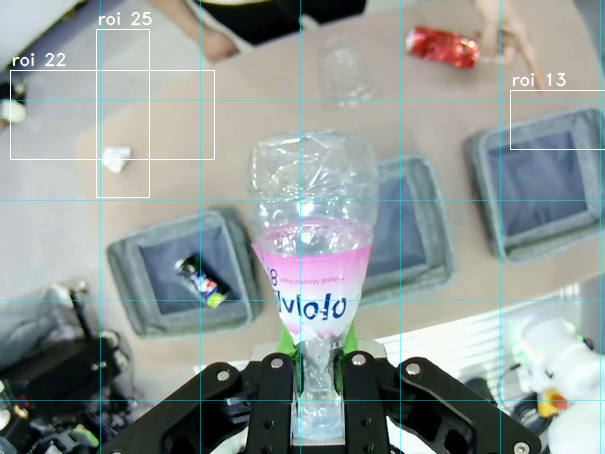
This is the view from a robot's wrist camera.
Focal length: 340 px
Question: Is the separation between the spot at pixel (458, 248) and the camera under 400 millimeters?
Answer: no

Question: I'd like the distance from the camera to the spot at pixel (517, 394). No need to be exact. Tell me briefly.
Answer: Estimated at 729 millimeters.

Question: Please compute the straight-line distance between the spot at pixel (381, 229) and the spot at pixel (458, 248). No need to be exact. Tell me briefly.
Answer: Roughly 149 millimeters.

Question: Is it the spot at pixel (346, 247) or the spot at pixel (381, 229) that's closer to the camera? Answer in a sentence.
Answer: The spot at pixel (346, 247) is closer to the camera.

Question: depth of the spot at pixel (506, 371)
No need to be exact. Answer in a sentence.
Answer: That's 722 millimeters.

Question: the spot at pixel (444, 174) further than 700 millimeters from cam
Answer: no

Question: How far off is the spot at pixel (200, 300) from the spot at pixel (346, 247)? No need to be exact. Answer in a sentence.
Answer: The distance is about 641 millimeters.

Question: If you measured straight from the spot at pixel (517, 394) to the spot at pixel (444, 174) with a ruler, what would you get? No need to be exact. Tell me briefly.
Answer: Around 650 millimeters.

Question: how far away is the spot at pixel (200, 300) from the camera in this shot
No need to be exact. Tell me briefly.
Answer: About 690 millimeters.

